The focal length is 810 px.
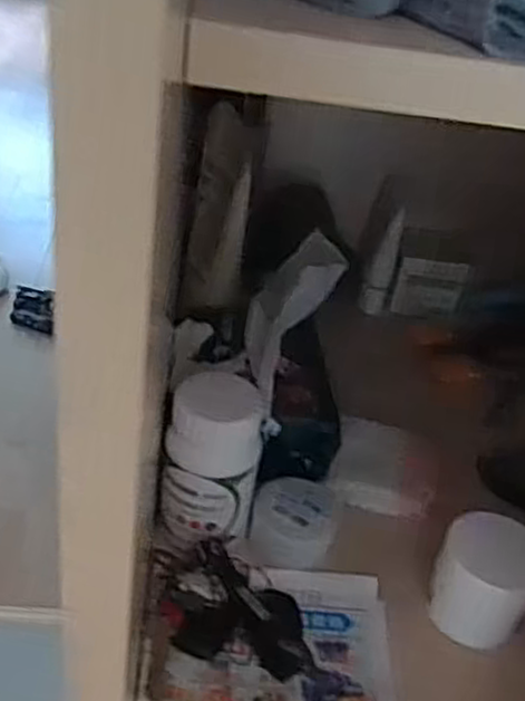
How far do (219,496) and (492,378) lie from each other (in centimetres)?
31.4

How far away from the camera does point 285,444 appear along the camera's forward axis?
0.545 meters

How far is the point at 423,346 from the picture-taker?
727mm

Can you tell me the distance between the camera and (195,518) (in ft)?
1.643

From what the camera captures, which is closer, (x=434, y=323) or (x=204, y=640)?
(x=204, y=640)

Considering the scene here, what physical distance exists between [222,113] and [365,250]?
245mm

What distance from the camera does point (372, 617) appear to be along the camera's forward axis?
495 mm

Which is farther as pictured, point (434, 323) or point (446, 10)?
point (434, 323)

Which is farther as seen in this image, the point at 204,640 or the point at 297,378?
the point at 297,378

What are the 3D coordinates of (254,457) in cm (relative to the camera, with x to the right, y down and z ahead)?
(-0.5, 6.5, 48.9)

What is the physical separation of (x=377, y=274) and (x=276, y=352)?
9.71 inches

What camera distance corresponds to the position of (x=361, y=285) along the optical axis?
777 mm

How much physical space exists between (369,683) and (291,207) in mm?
468

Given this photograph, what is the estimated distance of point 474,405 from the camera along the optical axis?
674mm

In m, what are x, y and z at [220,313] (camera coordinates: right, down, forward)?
(-0.033, -0.029, 0.638)

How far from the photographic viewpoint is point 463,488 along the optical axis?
596mm

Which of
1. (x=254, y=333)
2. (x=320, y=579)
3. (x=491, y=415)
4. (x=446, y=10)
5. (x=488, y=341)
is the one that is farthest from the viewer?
(x=488, y=341)

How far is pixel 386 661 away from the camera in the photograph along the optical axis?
47.4 centimetres

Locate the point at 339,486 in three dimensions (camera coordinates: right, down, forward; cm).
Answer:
(5.4, 9.5, 56.5)

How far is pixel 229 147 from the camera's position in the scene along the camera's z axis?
602 mm

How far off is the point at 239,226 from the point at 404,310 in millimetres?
233

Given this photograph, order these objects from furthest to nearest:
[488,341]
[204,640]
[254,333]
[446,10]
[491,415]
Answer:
[488,341] > [491,415] > [254,333] > [204,640] > [446,10]

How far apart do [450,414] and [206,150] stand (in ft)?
0.938
